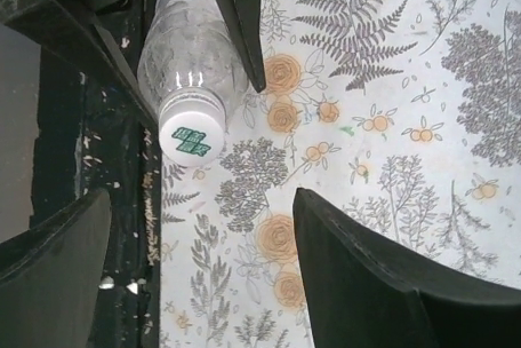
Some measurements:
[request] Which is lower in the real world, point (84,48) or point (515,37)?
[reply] point (515,37)
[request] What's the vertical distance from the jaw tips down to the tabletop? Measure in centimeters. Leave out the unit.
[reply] 24.6
